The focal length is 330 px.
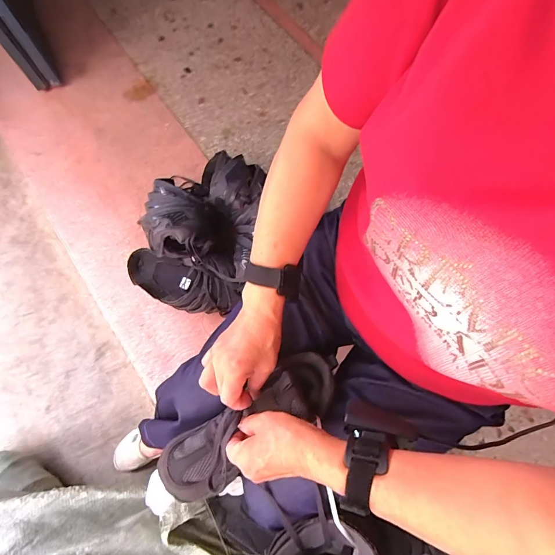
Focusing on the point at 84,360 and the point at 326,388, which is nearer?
the point at 326,388

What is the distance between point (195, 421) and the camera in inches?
18.19

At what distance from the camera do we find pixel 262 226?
356 millimetres

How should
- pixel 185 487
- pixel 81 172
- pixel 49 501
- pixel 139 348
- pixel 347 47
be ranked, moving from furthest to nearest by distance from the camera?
pixel 81 172 → pixel 139 348 → pixel 49 501 → pixel 185 487 → pixel 347 47

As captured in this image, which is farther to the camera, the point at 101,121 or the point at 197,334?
the point at 101,121

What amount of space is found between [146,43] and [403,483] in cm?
156.6

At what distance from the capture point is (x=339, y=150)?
327mm

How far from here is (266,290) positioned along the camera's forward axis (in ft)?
1.192

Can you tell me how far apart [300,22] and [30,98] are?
102.8 cm

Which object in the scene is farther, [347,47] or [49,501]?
[49,501]

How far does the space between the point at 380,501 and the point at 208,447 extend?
217 mm

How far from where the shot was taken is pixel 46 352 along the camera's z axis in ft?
2.999

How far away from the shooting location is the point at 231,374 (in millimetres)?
356

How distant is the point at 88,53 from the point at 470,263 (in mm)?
1492

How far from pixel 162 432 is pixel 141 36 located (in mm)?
1435

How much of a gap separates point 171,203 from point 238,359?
528 mm

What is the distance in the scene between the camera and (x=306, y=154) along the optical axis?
32.2cm

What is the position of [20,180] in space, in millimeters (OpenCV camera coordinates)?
(-825, -310, 1073)

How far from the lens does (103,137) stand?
43.04 inches

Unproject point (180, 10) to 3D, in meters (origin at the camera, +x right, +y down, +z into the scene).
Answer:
(-0.384, -1.054, 1.318)

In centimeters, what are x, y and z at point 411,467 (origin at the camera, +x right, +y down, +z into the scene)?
(10.8, 15.4, 27.0)

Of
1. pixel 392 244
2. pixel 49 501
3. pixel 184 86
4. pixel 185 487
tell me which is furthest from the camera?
pixel 184 86

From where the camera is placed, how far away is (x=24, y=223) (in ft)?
3.408
